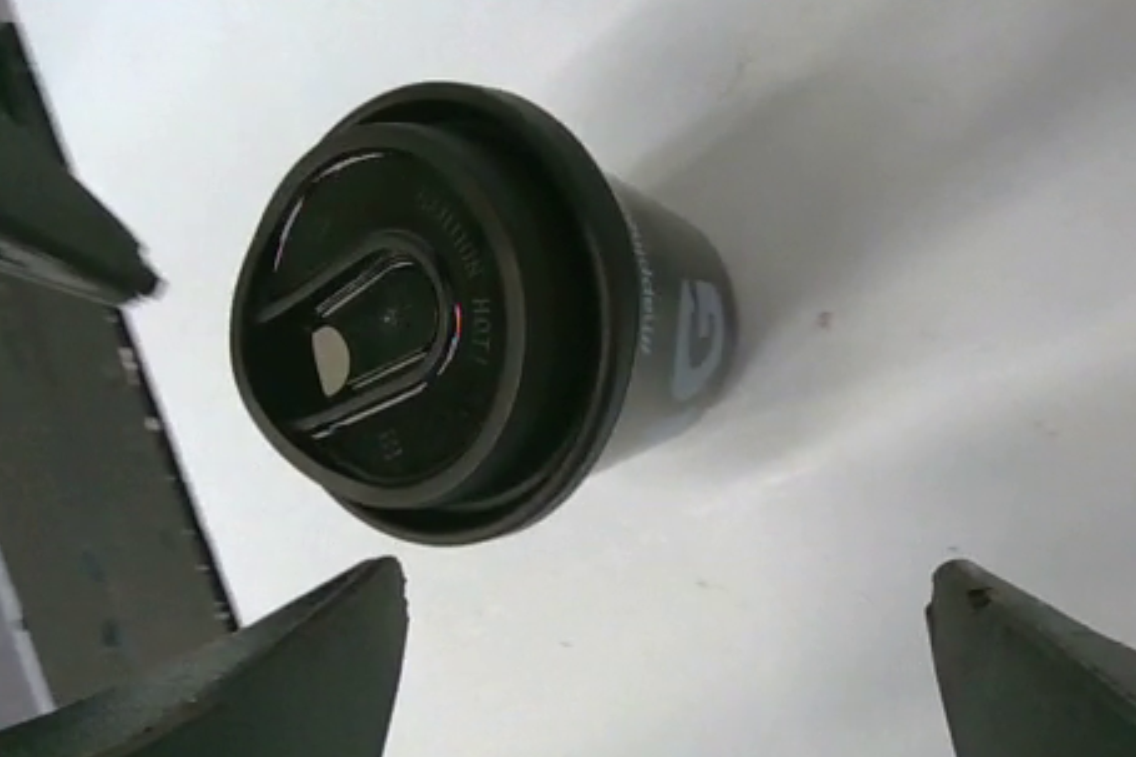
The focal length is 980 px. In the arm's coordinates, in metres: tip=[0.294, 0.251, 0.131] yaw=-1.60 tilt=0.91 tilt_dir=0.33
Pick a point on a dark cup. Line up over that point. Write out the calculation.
Dark cup: at (470, 323)
Where the gripper would land: (852, 510)
Error right in the image ≈ -0.038 m
Error up in the image ≈ 0.041 m
Image right, in the arm's axes = (cos(yaw), sin(yaw)) = (cos(-1.60), sin(-1.60)) = (-0.029, -1.000)
Image up, in the arm's axes = (-sin(yaw), cos(yaw)) = (1.000, -0.029)
Move = error right * image right + error up * image up = -0.038 * (-0.029, -1.000) + 0.041 * (1.000, -0.029) = (0.042, 0.037) m
Target = tip + move = (0.294, 0.251) + (0.042, 0.037) = (0.336, 0.288) m
Length of the move = sqrt(0.042^2 + 0.037^2) = 0.056 m
Lined up before the move (within 0.02 m)? 0.056 >= 0.02, so no
